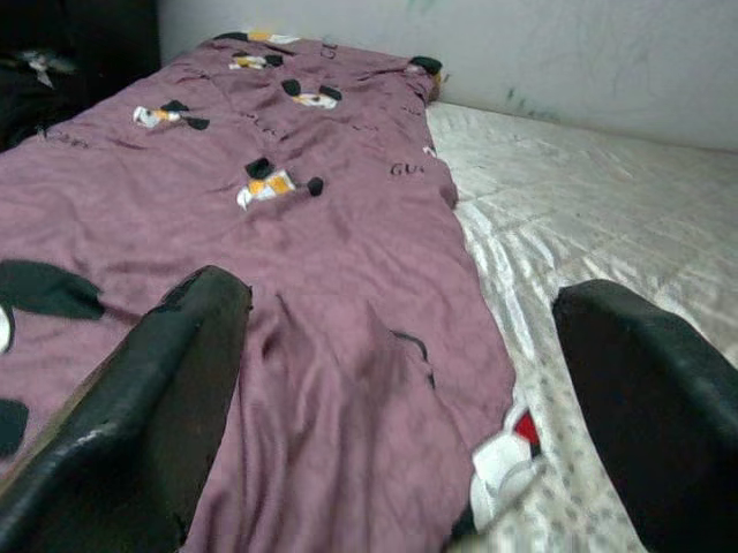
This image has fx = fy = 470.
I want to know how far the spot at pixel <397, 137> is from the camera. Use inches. 34.4 in.
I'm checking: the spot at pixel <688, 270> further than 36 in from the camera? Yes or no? No.
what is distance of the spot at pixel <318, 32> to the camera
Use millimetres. 1231 mm.
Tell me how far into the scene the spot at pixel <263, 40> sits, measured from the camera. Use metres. 1.194 m.
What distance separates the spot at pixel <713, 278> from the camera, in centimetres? 64.6 cm.
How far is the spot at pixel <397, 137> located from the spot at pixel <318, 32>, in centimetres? 54.9 cm.
